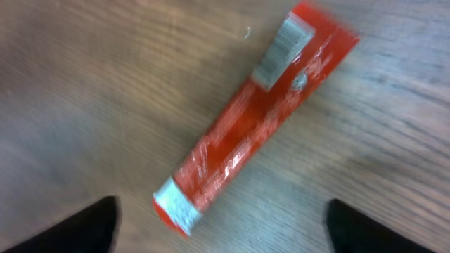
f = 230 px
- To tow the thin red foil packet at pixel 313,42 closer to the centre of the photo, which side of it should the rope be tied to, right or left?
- left
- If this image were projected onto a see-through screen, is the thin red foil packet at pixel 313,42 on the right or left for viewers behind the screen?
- left
